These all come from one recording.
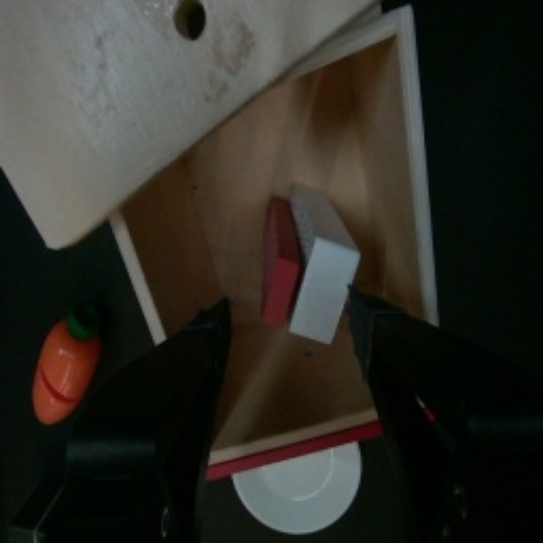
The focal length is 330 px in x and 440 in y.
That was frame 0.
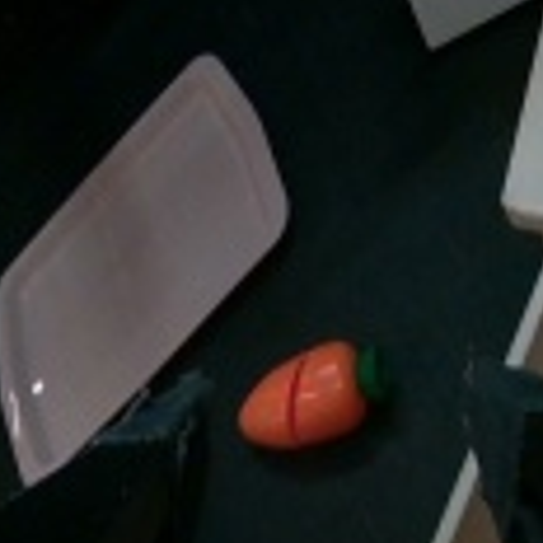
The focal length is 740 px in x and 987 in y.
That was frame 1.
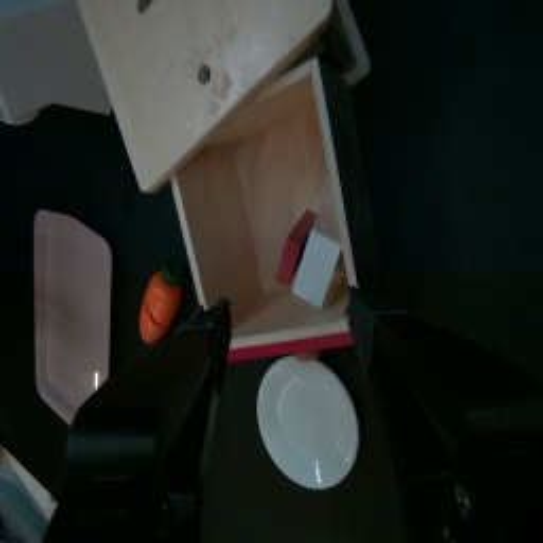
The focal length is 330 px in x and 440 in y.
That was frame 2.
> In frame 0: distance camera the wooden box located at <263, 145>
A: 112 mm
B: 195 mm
B
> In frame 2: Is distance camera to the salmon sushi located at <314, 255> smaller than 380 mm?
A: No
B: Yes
B
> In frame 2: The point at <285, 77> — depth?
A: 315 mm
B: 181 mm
B
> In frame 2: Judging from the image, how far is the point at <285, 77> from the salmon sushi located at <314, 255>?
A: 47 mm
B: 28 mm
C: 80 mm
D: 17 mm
C
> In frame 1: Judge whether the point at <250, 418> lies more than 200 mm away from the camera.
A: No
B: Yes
B
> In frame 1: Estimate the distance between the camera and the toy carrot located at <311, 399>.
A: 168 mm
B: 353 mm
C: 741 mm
B
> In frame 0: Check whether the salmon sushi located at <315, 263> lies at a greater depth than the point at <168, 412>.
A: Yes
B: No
A
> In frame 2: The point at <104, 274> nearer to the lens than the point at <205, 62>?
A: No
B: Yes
A
